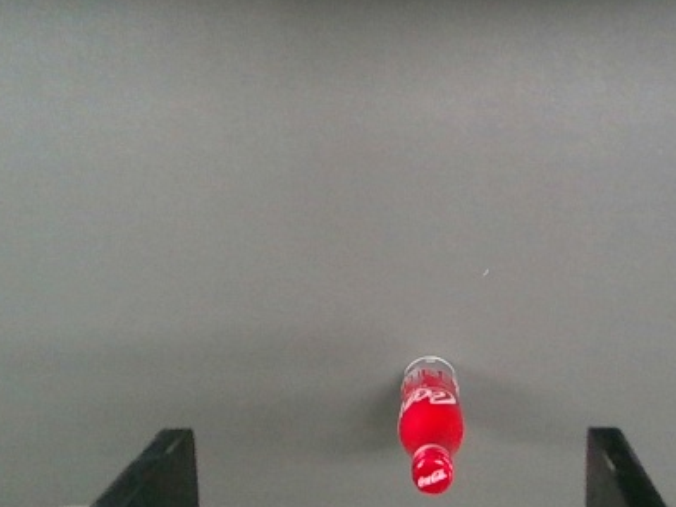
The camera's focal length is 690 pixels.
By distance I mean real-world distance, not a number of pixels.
> The point at (x=224, y=475) and the point at (x=454, y=61): distance?
44.1cm
> Depth estimate for the point at (x=454, y=61), please.
59.1cm
> distance camera the point at (x=61, y=109)
64.0cm
> For this image, determine the depth of the point at (x=224, y=475).
68.0cm
